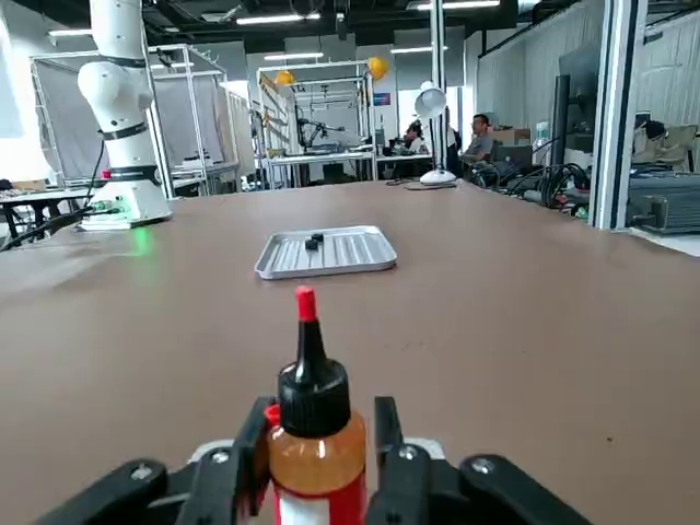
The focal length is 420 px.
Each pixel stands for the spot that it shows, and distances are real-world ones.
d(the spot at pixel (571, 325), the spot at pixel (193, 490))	36.6 cm.
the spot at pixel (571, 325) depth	37.7 cm.
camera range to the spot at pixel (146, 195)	110.8 cm.
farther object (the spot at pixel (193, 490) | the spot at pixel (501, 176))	The spot at pixel (501, 176).
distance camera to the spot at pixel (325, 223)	94.5 cm.
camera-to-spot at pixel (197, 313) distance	47.2 cm.
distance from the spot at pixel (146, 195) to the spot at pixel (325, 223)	51.7 cm.
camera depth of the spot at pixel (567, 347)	33.9 cm.
